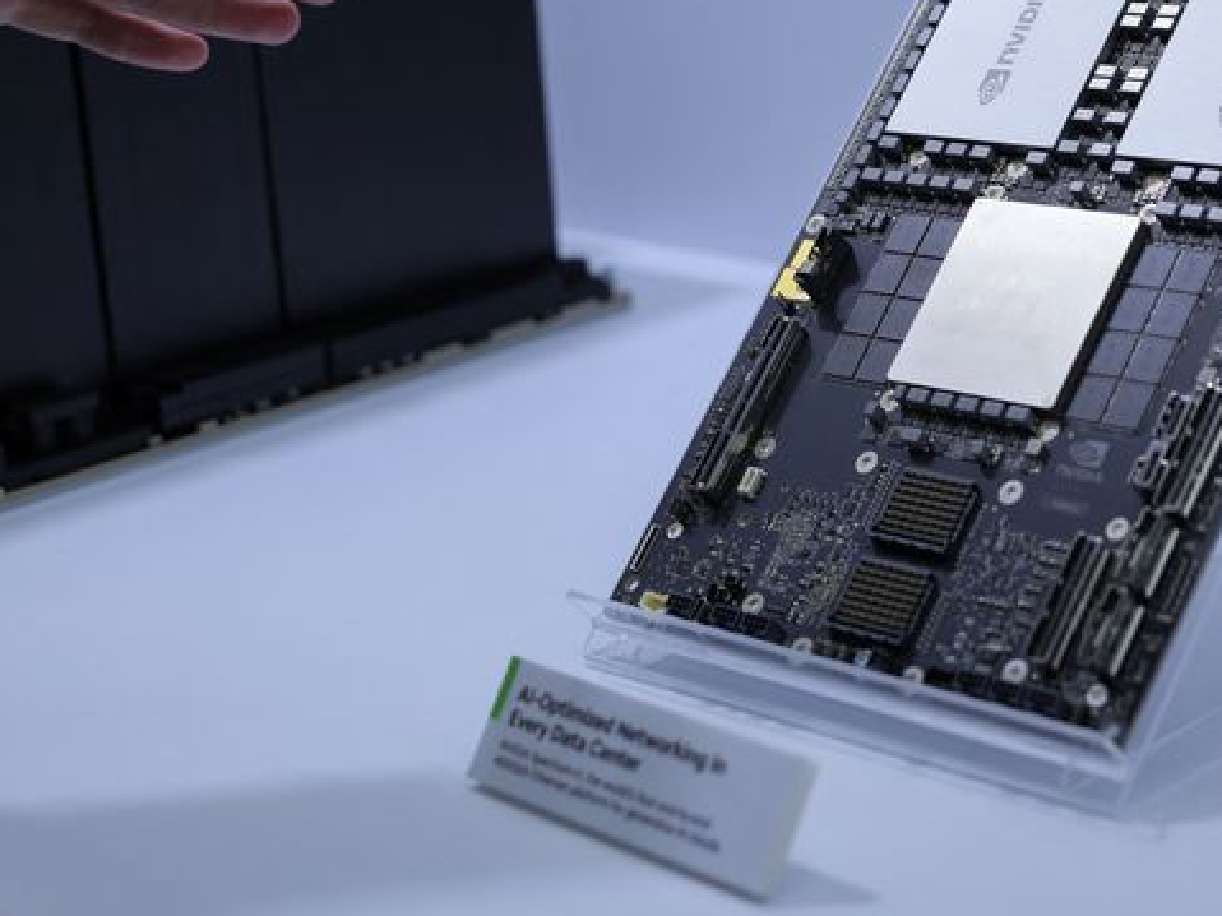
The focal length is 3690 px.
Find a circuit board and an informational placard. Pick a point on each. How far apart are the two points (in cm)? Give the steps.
Circuit board: at (1065, 271), depth ≈ 130.3 cm
Informational placard: at (644, 776), depth ≈ 118.9 cm
Difference in the image plane ≈ 22.3 cm
Depth difference = 130.3 - 118.9 = 11.4 cm
Total distance = √(difference in the image plane² + depth difference²) = √(22.3² + 11.4²) = 25.0 cm
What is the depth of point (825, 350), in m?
1.341
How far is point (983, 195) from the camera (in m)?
1.347
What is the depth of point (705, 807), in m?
1.176
